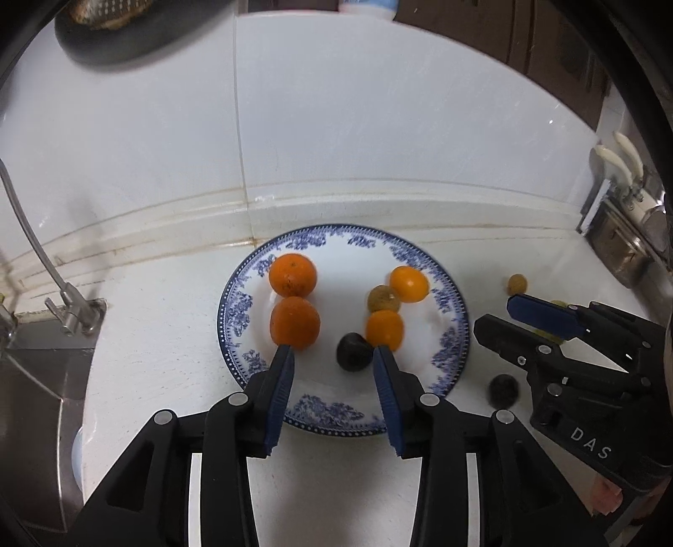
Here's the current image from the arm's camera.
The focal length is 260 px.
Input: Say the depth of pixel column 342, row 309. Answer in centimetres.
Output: 22.1 cm
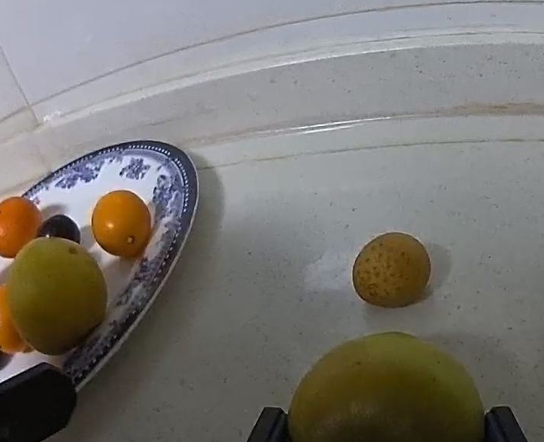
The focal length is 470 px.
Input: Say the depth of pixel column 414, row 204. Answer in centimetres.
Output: 20.0 cm
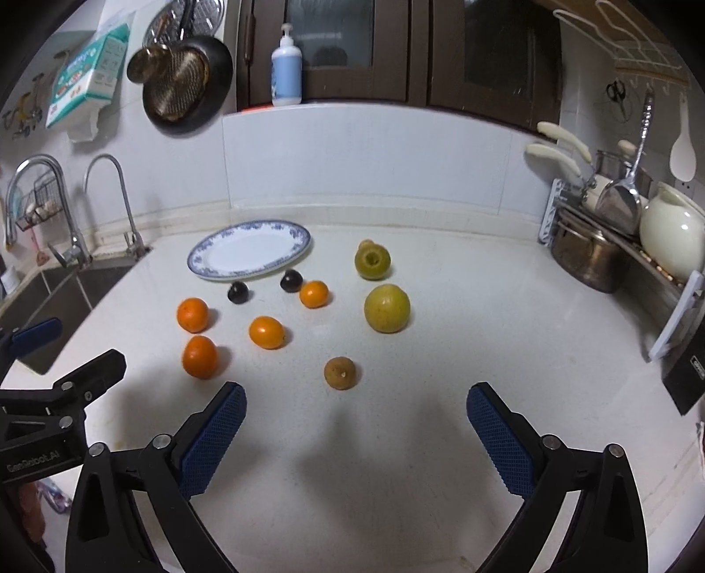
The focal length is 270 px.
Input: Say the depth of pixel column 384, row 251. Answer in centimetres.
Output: 34.8 cm
